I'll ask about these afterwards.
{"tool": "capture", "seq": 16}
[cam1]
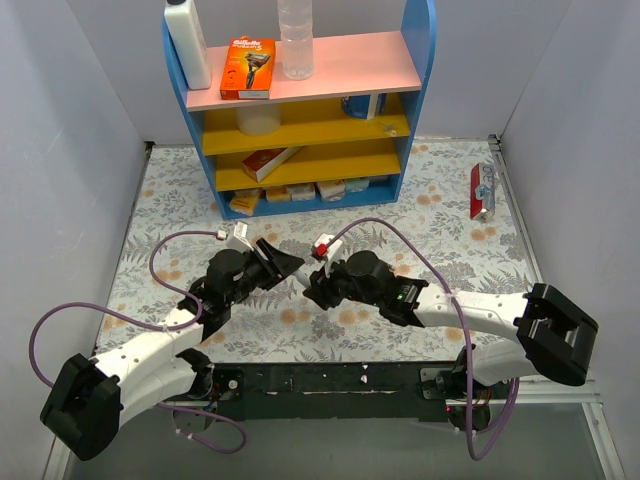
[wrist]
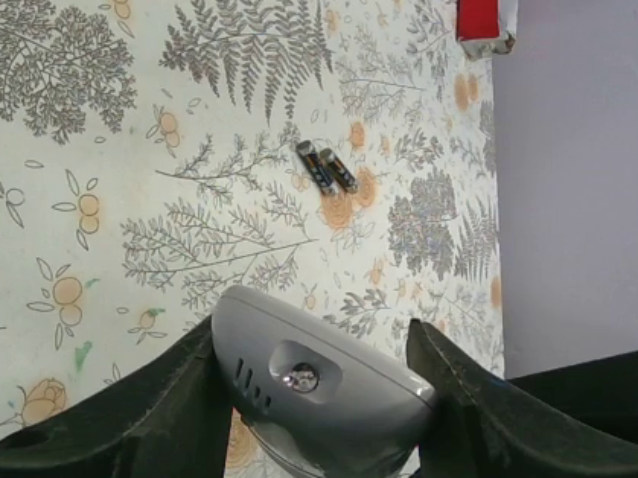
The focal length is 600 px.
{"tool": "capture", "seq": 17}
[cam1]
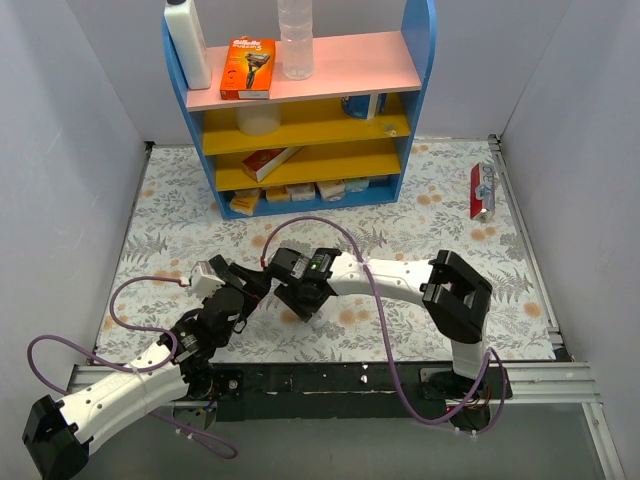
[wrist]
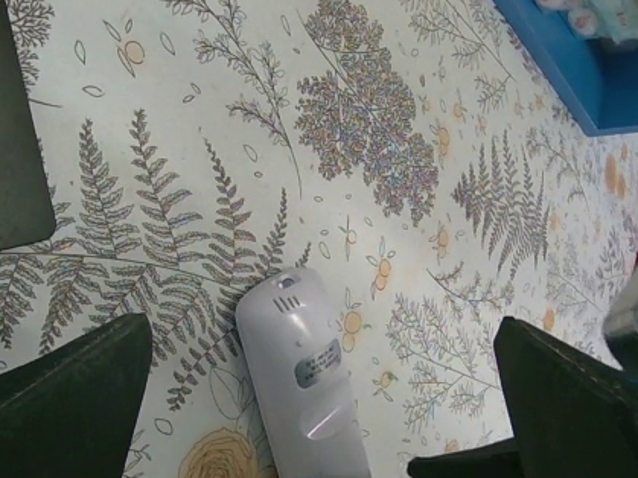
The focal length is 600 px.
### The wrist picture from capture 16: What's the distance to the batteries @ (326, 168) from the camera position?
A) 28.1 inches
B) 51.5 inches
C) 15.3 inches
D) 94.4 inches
C)

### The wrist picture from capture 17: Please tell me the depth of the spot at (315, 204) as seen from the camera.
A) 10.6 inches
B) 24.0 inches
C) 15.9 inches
A)

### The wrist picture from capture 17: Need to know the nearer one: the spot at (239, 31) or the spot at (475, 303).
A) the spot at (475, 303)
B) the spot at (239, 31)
B)

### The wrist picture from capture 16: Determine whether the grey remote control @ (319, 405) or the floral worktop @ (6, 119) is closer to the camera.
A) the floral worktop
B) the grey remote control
B)

